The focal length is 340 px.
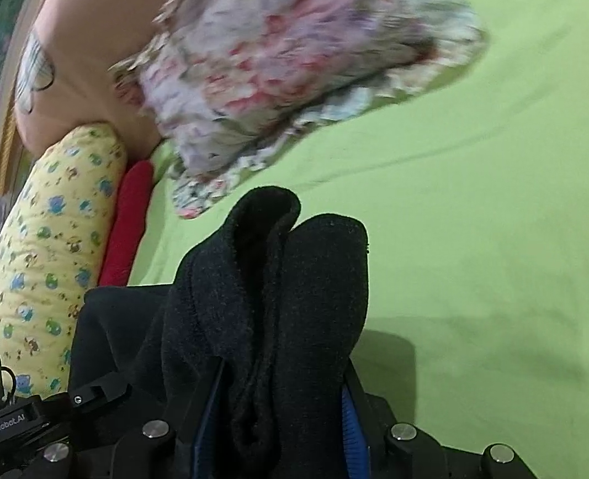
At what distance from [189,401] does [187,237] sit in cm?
38.9

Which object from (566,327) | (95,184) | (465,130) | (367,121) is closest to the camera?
(566,327)

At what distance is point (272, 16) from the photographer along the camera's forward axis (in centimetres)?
29.6

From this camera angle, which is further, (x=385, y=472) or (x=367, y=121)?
(x=367, y=121)

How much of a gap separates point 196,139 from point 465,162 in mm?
329

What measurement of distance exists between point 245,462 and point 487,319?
0.16m

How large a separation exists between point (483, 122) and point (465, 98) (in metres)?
0.03

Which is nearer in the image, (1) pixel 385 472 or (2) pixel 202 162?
(1) pixel 385 472

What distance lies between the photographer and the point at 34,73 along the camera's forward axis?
417 millimetres

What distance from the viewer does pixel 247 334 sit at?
106 millimetres

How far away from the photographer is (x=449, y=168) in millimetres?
235

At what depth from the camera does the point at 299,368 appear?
0.10 meters

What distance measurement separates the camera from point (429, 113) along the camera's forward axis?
0.877 feet

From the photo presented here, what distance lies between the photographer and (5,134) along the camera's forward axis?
812 mm

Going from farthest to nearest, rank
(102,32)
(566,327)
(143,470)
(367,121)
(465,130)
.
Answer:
(102,32) > (367,121) > (465,130) > (566,327) > (143,470)

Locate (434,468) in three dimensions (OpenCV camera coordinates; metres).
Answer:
(0.032, 0.049, 0.058)

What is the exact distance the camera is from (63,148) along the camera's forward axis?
0.52 metres

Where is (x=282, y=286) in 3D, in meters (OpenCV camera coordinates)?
(-0.004, 0.015, 0.112)

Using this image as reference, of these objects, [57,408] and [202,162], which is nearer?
[57,408]

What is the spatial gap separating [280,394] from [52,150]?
686 mm

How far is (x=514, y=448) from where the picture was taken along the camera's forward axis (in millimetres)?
125

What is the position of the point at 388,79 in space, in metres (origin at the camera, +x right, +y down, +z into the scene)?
(0.094, -0.161, 0.303)

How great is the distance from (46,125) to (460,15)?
716 mm
